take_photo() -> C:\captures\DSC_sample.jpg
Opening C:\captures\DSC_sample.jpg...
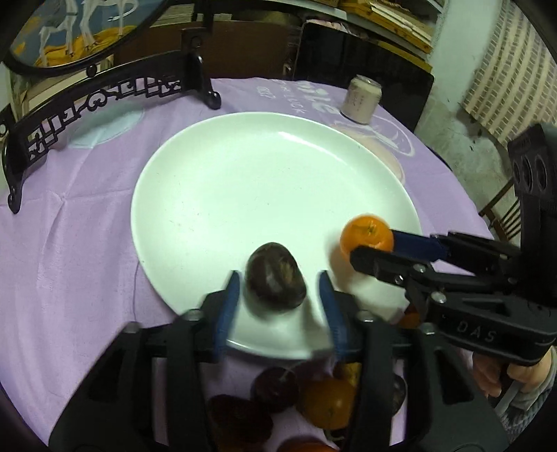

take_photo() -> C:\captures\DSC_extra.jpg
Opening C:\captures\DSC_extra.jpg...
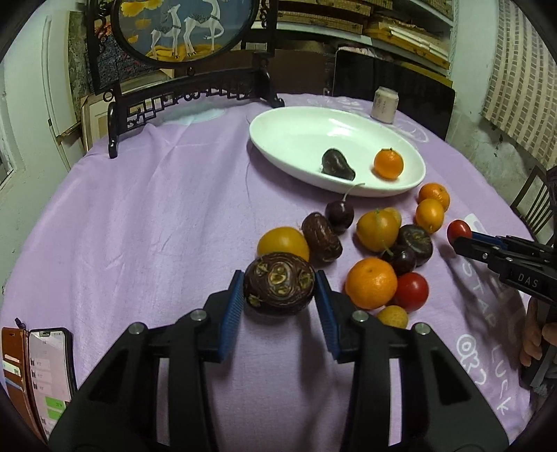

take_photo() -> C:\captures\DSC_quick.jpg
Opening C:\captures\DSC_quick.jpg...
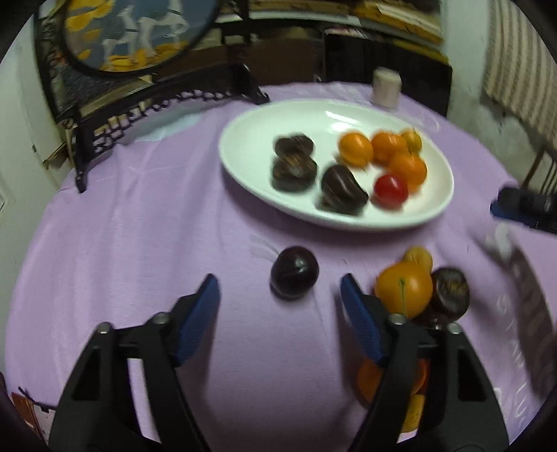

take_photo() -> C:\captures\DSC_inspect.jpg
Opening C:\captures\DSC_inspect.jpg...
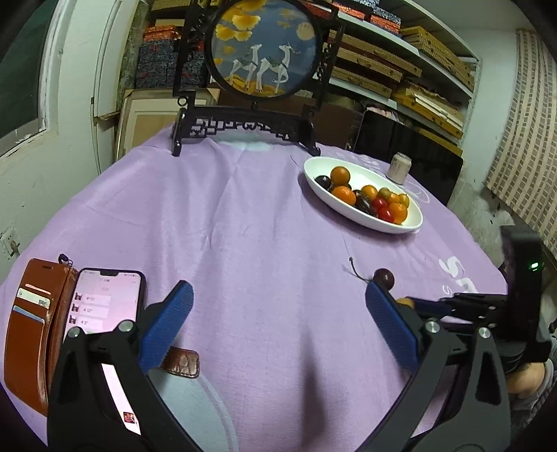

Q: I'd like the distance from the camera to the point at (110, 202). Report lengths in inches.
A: It's roughly 9.0 inches from the lens.
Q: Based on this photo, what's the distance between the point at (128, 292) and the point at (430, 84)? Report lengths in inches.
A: Around 81.5 inches.
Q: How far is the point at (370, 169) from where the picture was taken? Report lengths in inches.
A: The camera is 25.3 inches from the point at (370, 169).
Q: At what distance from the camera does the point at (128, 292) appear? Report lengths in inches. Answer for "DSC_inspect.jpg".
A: Depth: 5.4 inches.
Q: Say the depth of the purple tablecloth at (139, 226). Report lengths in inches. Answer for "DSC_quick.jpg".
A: Depth: 6.8 inches.
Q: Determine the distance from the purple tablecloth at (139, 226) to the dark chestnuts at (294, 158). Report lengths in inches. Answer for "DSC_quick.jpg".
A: Roughly 6.2 inches.
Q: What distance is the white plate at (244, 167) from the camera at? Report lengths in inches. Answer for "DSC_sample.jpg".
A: It's 8.5 inches away.
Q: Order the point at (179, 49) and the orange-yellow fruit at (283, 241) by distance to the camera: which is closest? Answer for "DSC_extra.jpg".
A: Going with the orange-yellow fruit at (283, 241).
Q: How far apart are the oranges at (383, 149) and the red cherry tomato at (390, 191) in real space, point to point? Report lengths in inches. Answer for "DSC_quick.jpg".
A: Roughly 2.7 inches.
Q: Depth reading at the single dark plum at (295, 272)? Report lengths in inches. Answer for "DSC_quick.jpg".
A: Roughly 4.5 inches.
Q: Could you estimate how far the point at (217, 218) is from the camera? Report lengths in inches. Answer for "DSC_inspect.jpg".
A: I'd say 10.2 inches.
